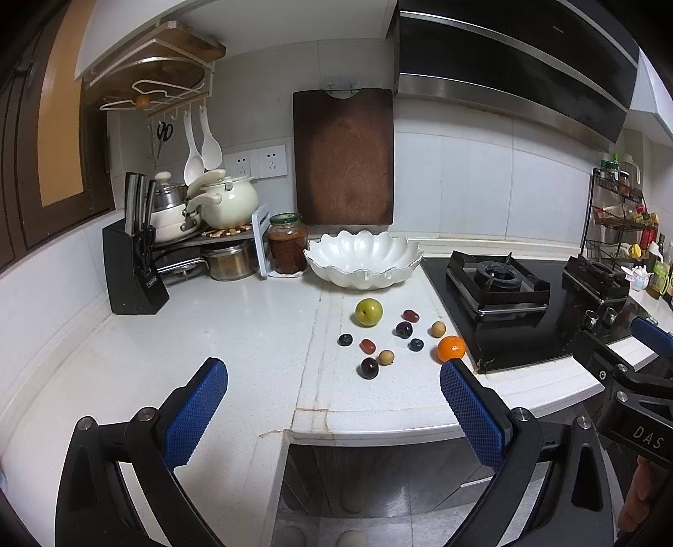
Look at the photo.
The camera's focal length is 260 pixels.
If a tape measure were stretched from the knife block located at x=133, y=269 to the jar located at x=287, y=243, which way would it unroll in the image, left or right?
right

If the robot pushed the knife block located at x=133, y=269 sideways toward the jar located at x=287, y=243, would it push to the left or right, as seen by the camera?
right

